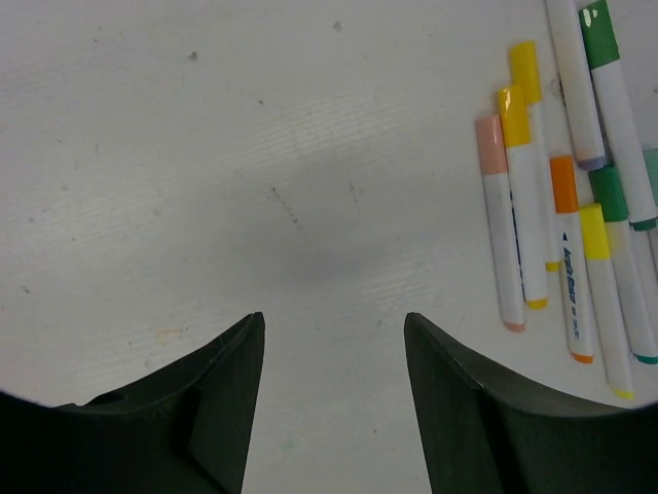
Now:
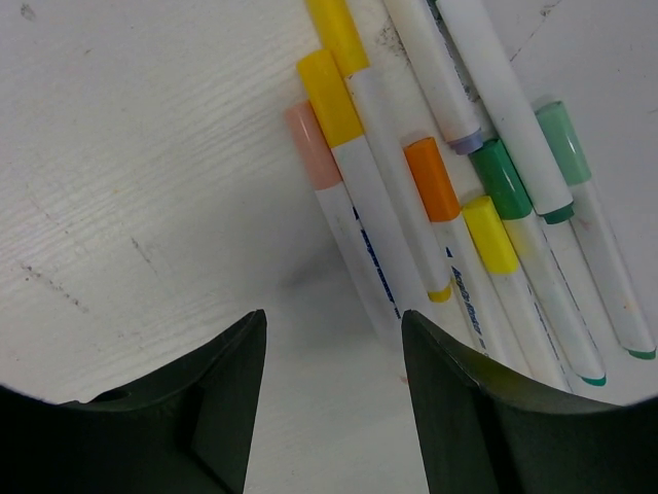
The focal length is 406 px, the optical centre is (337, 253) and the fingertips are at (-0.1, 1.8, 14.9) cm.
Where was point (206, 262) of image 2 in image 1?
[395, 211]
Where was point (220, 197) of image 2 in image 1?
[418, 167]
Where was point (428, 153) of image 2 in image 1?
[566, 165]
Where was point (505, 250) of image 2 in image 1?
[603, 243]
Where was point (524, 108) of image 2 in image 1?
[636, 146]
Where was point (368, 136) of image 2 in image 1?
[532, 145]
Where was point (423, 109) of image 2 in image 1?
[566, 137]
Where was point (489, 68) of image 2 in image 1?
[619, 117]
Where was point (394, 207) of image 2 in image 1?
[536, 196]
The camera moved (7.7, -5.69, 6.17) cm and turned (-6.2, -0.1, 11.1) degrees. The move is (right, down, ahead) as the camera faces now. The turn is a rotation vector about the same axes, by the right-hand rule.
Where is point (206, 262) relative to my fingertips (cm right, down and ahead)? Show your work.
In image 1: (395, 211)
Lens distortion: small
Without the rotation = (395, 211) rotated by (6.2, 0.1, -11.1) degrees = (383, 155)
Parallax in x = 383 - 206 = 177 px
Pixels from centre = 383 - 337 = 46 px
Depth = (focal length * move right - pixels from centre * move ahead) / parallax = (406 * 7.7 - 46 * 6.17) / 177 = (3126.2 - 283.82) / 177 = 2842.38 / 177 = 16.1 cm
Right of the camera = (x - centre x) * depth / focal length = (206 - 337) * 16.1 / 406 = -5.2 cm
Down from the camera = (y - centre y) * depth / focal length = (262 - 253) * 16.1 / 406 = 0.4 cm
From the fingertips = (right, down, depth) - fingertips = (-5.2, 0.4, 16.1) - (-0.1, 1.8, 14.9) = (-5.1, -1.4, 1.2) cm
Would the fingertips close on that exact spot? no
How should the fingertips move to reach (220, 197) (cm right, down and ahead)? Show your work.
In image 1: (418, 167)
Lens distortion: small
Without the rotation = (418, 167) rotated by (6.2, 0.1, -11.1) degrees = (398, 105)
Parallax in x = 398 - 220 = 178 px
Pixels from centre = 398 - 337 = 61 px
Depth = (focal length * move right - pixels from centre * move ahead) / parallax = (406 * 7.7 - 61 * 6.17) / 178 = (3126.2 - 376.37) / 178 = 2749.83 / 178 = 15.4 cm
Right of the camera = (x - centre x) * depth / focal length = (220 - 337) * 15.4 / 406 = -4.4 cm
Down from the camera = (y - centre y) * depth / focal length = (197 - 253) * 15.4 / 406 = -2.1 cm
From the fingertips = (right, down, depth) - fingertips = (-4.4, -2.1, 15.4) - (-0.1, 1.8, 14.9) = (-4.3, -3.9, 0.5) cm
Would the fingertips close on that exact spot? no
